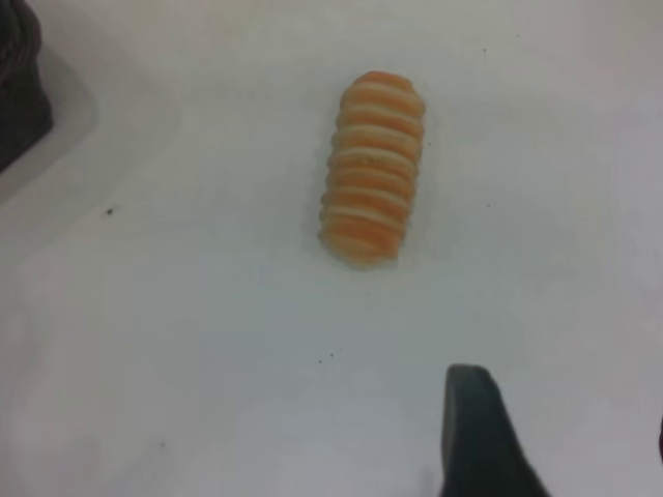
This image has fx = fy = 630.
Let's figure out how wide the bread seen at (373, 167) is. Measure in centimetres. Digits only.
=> 6.2
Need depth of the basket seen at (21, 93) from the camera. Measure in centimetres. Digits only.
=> 43.5
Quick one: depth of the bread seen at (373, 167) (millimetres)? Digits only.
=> 422
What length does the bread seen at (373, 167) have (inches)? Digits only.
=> 5.6
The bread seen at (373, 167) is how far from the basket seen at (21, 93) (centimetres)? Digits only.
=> 24.6
